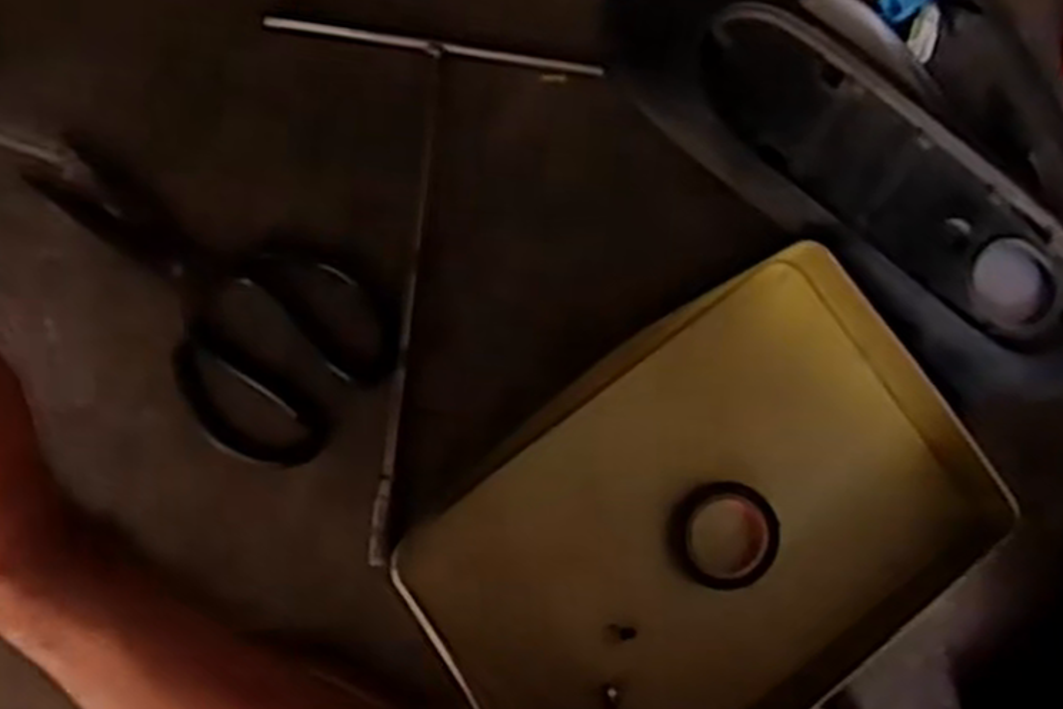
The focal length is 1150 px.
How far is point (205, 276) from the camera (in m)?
0.65
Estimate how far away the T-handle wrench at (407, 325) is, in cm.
66.1
